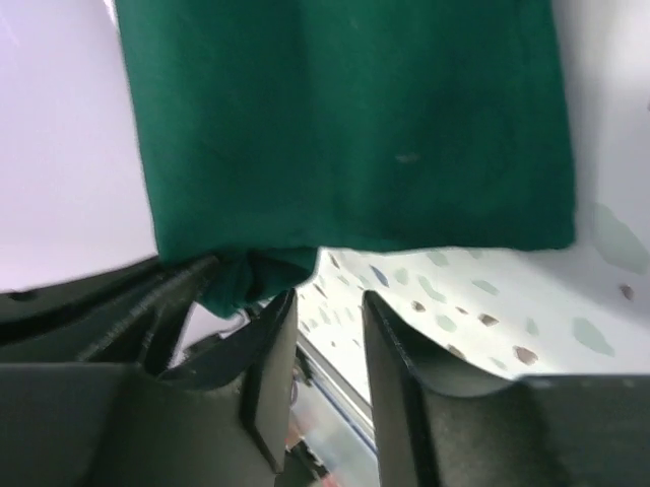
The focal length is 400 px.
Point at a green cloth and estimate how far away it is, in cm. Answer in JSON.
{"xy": [382, 126], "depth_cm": 13.1}
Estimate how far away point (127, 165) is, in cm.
65.7
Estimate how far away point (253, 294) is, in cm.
22.7
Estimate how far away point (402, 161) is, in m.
0.137
